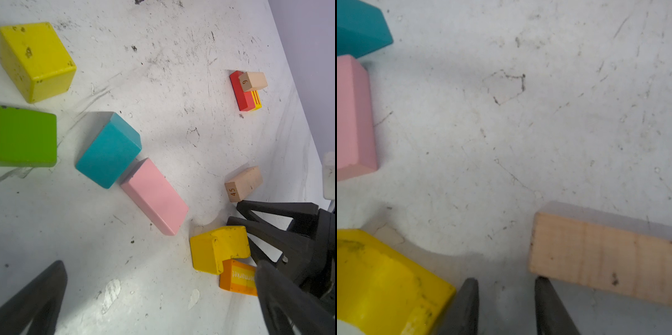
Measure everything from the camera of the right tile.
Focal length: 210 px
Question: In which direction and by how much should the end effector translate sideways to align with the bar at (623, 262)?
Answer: Maybe 0.051 m right.

